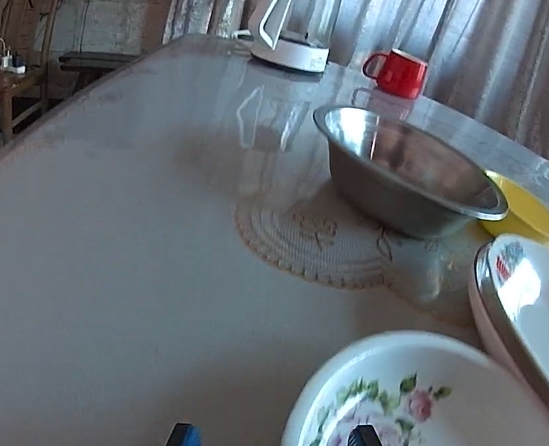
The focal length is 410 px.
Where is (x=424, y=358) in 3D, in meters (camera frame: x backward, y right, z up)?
(-0.170, 0.069, -0.059)

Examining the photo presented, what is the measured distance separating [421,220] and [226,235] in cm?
14.1

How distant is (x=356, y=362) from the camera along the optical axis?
153 mm

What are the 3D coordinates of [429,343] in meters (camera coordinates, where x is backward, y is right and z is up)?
(-0.173, 0.072, -0.053)

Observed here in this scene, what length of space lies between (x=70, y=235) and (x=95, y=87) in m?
0.281

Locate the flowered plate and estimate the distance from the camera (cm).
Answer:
(474, 439), 15.6 cm

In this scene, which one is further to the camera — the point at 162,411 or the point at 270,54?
the point at 270,54

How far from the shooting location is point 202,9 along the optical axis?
5.619ft

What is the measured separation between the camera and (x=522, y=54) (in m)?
1.532

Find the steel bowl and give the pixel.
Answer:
(407, 174)

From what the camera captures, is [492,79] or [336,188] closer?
[336,188]

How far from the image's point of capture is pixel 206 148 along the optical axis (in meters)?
0.339

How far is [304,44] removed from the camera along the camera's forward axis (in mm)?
644

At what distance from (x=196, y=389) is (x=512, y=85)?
1988mm

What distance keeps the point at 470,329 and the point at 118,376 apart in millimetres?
212

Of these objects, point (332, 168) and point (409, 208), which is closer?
point (409, 208)

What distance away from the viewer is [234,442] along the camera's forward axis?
14.2 centimetres

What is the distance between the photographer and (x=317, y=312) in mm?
213

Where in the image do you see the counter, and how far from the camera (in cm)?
[42,296], 17.6 cm

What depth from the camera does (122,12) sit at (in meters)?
1.784
